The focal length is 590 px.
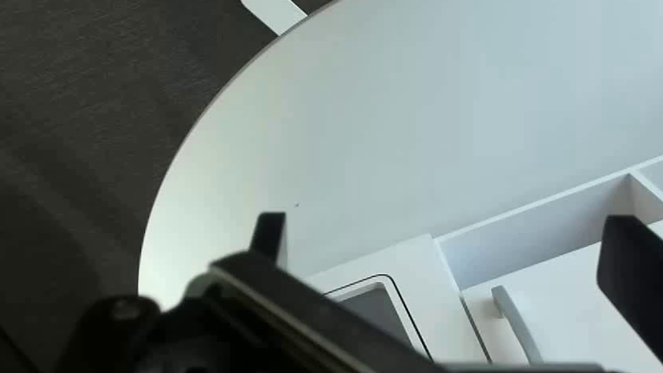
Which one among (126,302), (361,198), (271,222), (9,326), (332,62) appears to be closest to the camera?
(126,302)

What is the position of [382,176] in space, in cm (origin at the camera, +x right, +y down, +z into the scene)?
(6.2, -1.3, 72.2)

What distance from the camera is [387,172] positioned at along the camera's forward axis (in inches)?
28.34

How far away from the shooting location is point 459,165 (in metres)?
0.720

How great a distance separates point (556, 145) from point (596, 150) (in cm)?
5.4

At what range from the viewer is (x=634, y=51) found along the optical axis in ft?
2.202

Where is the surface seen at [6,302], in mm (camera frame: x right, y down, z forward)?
(-922, 329, 1691)

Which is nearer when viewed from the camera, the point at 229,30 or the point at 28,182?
the point at 229,30

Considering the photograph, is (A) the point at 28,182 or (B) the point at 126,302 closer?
(B) the point at 126,302

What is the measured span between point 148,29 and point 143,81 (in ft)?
0.424

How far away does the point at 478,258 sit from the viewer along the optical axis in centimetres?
72.8

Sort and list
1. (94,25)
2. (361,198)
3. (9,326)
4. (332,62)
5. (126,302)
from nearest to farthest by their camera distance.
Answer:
(126,302) < (332,62) < (361,198) < (94,25) < (9,326)

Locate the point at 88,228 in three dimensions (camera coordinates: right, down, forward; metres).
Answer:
(-0.655, 0.112, 1.597)

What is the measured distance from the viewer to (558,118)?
702 mm

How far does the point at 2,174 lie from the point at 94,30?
0.465 metres

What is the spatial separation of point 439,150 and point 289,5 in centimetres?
77.6

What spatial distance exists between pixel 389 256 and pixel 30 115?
1105 millimetres

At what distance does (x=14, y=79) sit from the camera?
4.537 feet

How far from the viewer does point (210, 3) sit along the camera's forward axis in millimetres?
1333

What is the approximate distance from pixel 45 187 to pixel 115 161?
0.200 m

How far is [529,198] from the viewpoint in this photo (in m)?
0.754

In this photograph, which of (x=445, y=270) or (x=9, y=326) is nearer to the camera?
(x=445, y=270)

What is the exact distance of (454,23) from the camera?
0.638 m
